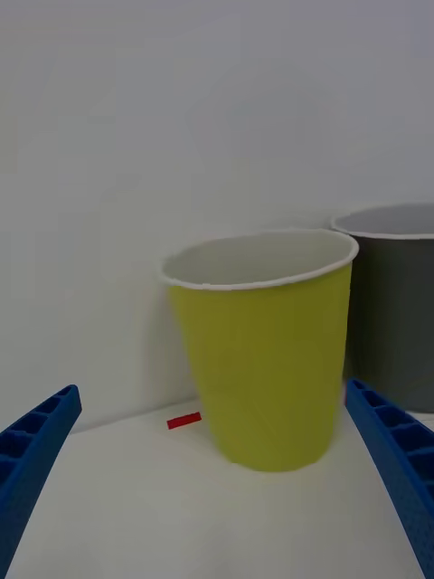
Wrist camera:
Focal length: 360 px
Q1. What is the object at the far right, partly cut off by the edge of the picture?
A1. It is a dark grey cup-shaped container with a pale rim.

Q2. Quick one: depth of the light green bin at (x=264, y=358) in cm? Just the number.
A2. 32.3

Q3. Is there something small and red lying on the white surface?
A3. Yes, a small red strip is lying on the white surface.

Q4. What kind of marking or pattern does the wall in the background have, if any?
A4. None, it's plain

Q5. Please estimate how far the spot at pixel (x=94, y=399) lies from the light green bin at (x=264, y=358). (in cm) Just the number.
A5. 29.0

